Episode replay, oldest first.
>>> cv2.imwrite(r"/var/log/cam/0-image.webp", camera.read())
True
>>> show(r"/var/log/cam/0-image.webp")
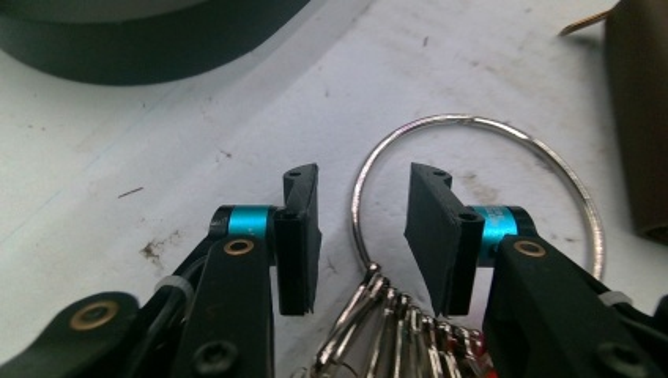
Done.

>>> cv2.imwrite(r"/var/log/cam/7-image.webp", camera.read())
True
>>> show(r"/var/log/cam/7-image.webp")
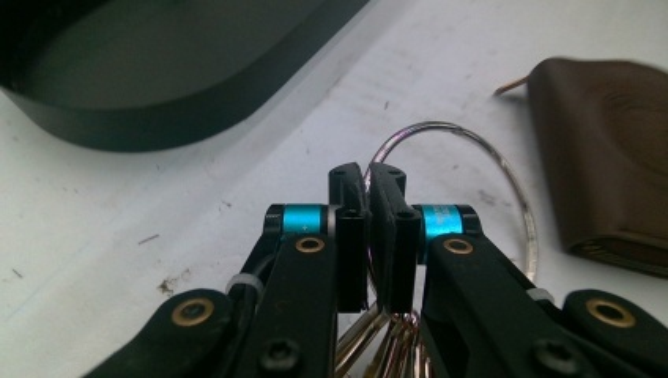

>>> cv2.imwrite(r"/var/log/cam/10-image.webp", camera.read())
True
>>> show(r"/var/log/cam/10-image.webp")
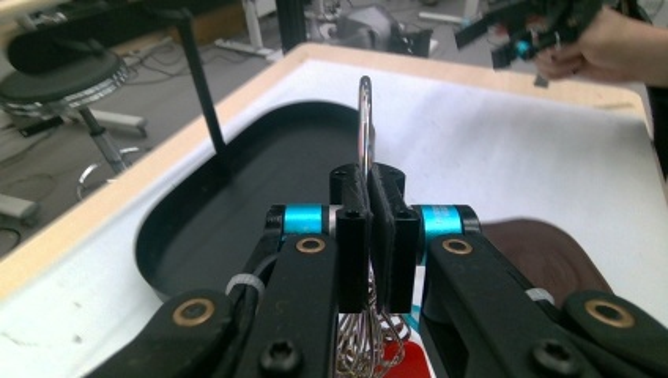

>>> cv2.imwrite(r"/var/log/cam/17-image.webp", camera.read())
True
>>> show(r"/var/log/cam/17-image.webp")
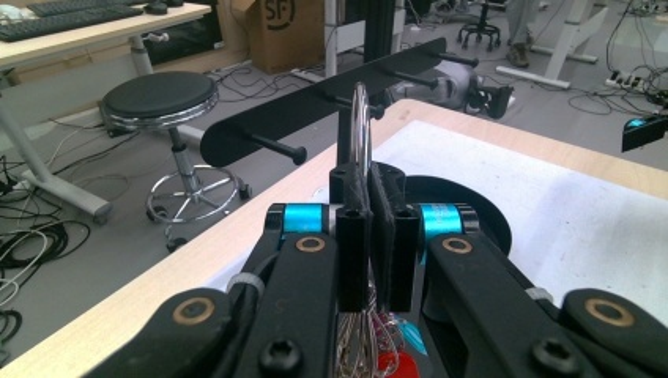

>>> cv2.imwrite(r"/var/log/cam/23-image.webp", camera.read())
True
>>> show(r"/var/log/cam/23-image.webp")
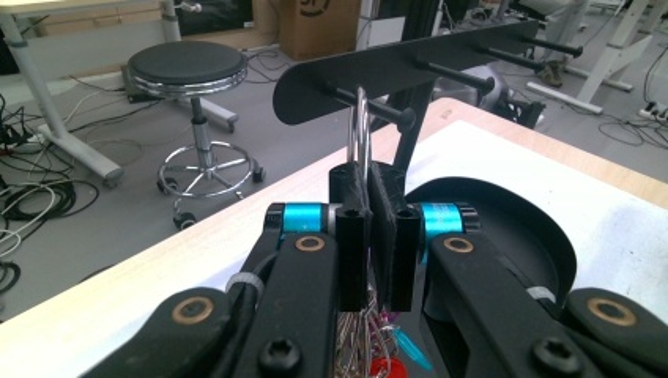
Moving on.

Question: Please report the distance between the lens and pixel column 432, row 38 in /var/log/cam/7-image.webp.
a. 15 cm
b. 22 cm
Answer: b.

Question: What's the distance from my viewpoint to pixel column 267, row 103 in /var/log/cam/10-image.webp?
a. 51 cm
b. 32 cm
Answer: a.

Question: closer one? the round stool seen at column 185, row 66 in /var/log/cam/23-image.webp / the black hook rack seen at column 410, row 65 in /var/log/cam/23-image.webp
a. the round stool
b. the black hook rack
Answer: b.

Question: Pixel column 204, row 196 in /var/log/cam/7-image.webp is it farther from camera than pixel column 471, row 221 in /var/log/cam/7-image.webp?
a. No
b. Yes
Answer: b.

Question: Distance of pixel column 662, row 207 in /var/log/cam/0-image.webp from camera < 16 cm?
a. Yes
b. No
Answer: a.

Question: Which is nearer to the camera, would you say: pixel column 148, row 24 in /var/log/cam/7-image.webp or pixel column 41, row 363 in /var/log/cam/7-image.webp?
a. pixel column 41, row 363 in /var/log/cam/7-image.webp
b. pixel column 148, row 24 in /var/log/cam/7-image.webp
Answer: a.

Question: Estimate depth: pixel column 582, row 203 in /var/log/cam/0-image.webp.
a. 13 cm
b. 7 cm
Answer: a.

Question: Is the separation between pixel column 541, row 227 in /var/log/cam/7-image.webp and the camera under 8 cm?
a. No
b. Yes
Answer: a.

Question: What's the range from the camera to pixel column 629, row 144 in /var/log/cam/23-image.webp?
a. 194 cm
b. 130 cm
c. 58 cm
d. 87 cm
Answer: a.

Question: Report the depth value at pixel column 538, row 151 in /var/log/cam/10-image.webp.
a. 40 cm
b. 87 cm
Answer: a.

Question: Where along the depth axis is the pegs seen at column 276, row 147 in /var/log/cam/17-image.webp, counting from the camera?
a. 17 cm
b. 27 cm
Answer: a.

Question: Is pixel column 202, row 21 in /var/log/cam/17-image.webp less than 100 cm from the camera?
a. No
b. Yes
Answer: a.

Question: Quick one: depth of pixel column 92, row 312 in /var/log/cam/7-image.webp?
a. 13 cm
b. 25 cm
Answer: a.

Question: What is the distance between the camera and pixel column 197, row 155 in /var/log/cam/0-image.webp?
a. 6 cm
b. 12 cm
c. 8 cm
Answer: b.

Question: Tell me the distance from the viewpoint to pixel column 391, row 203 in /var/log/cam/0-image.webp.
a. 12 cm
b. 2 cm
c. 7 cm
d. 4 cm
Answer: a.

